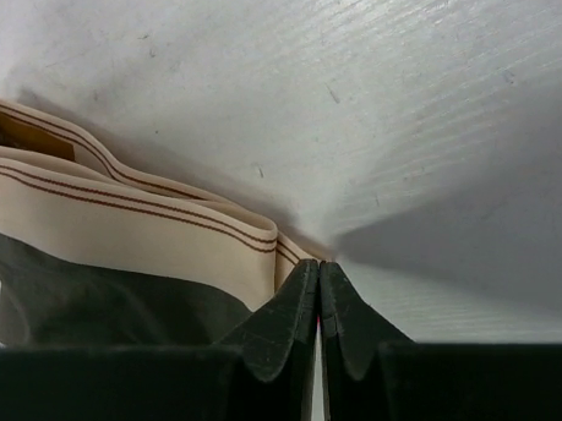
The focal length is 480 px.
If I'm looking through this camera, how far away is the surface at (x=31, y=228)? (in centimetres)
18.2

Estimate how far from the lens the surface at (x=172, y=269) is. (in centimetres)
18.1

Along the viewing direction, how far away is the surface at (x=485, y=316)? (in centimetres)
13.9

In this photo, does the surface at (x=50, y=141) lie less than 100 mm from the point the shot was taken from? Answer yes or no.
no

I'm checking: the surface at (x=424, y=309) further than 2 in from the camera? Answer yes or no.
yes

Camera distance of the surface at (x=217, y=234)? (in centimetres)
16.3

